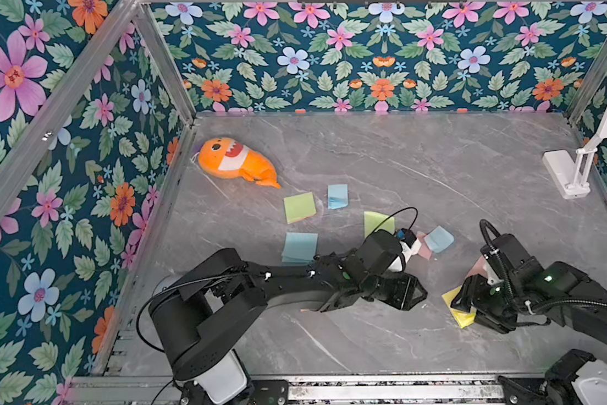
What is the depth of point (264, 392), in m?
0.760
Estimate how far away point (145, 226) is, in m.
1.041
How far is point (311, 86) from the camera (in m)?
1.195
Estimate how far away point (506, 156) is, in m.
1.131
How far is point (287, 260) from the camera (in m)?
0.930
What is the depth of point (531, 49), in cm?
109.5
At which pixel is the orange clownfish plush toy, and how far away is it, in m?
(222, 157), 1.009 m
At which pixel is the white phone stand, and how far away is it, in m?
(572, 175), 1.009 m
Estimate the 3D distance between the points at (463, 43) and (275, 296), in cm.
83.7
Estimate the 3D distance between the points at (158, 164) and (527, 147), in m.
1.037
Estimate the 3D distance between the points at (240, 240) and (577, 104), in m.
1.034
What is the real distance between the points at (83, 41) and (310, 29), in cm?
49.8
